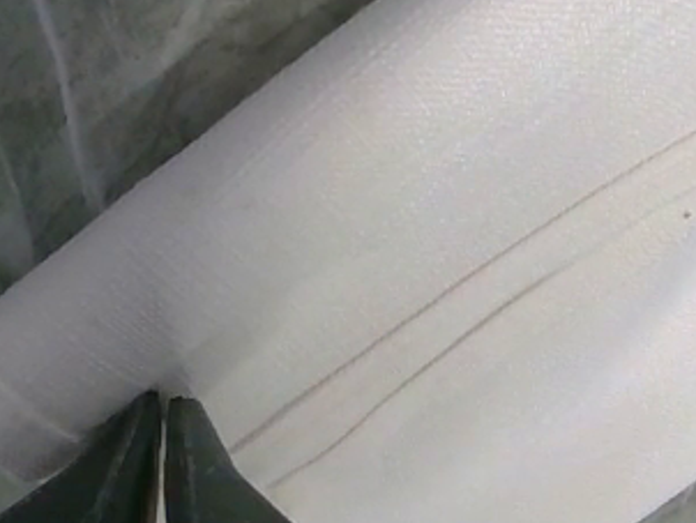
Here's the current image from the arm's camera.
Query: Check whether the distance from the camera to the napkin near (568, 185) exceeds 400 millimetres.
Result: No
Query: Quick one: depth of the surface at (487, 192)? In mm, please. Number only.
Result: 153
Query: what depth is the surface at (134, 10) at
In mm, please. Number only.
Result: 115
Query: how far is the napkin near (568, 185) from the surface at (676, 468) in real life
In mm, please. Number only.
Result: 104
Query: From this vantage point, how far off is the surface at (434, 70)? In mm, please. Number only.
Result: 132
